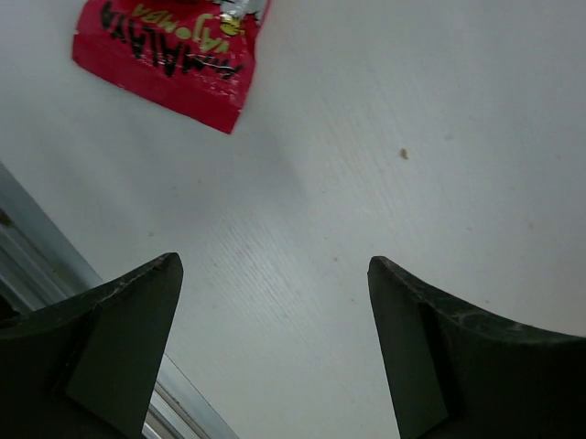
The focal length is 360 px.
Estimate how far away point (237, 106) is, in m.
0.198
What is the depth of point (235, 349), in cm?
25.6
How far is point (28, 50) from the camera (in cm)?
18.9
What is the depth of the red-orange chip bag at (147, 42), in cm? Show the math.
Real size ≈ 8.6 cm
Edges: (77, 27), (254, 67)
Size in the image = √((254 - 77)² + (67 - 27)²) = 181 px
Distance from the camera = focal length · real size / size in the image = 360 · 8.6 / 181 = 17.1 cm
